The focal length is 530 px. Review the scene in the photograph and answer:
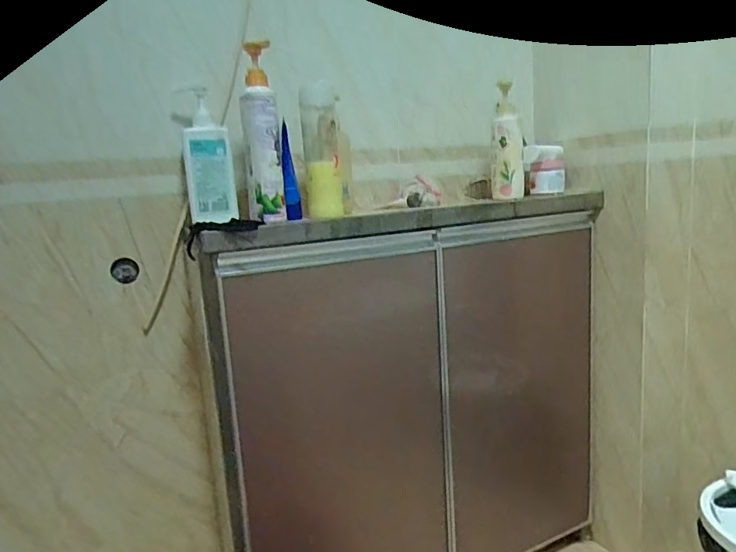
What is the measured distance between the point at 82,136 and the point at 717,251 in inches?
43.84

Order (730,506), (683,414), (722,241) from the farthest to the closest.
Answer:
(683,414) > (722,241) > (730,506)

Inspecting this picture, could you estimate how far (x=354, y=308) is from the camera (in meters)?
0.90

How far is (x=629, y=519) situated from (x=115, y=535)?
1.01 m

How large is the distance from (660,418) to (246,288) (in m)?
0.87

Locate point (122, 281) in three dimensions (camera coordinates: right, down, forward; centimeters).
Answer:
(-39.4, 0.8, 84.2)

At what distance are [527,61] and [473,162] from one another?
9.69 inches

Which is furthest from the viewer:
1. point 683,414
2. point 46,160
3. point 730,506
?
point 683,414

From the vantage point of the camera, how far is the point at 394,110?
1.02 m

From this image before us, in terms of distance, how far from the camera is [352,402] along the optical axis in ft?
3.09

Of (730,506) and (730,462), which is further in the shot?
(730,462)

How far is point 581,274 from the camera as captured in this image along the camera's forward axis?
110.0 centimetres

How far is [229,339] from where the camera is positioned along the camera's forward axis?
2.530ft

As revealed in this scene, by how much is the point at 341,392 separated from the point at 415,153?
49.6 centimetres

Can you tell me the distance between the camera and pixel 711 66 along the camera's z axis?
36.39 inches

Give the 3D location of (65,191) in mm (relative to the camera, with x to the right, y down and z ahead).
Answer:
(-460, -129, 800)

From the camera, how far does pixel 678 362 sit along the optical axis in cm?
106.0

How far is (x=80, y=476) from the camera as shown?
2.896ft

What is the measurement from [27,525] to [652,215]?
1.21 meters

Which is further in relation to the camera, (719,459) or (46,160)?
(719,459)

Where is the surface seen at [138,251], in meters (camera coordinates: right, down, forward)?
(-0.378, -0.040, 0.864)

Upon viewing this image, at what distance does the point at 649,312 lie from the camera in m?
1.02

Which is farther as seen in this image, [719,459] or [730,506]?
[719,459]
